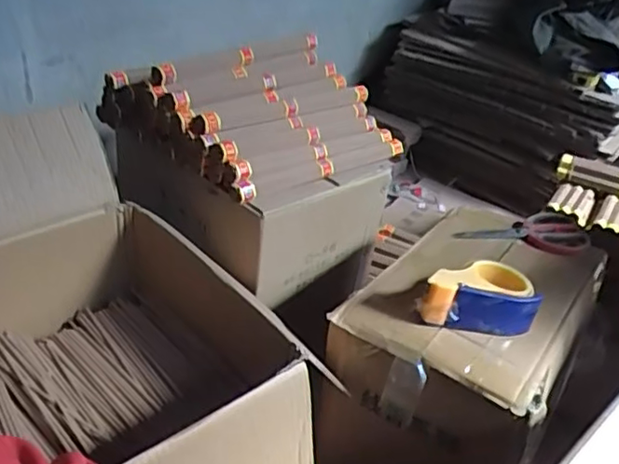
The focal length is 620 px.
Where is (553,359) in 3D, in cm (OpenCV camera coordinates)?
(30.6, 15.9, 77.6)

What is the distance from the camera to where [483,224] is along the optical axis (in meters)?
1.012

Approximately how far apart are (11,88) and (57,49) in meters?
0.136

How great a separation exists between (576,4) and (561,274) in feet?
3.545

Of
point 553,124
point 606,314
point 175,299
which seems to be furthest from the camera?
point 553,124

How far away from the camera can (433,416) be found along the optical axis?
0.755 meters

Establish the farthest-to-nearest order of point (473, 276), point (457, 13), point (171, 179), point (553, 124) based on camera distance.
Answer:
point (457, 13) > point (553, 124) > point (171, 179) > point (473, 276)

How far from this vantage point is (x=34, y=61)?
1.320 metres

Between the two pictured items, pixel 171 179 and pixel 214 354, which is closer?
pixel 214 354

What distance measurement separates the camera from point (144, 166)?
110.7cm

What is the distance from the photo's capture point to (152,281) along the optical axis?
96.5 centimetres

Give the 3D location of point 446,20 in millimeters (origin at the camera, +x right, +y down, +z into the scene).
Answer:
(423, -655, 1925)

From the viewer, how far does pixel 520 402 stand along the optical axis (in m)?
0.697

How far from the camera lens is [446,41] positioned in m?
1.887

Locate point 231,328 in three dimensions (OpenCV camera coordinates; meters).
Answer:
(-0.104, 0.129, 0.828)

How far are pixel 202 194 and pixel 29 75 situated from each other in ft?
1.990

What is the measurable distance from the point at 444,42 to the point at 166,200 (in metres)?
1.140

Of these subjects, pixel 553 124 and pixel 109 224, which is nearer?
pixel 109 224

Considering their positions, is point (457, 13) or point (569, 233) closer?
point (569, 233)

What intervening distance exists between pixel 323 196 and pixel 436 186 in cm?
95.7

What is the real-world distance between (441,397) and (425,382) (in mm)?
25

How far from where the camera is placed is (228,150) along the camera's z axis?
2.991 ft

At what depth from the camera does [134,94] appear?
1.019m
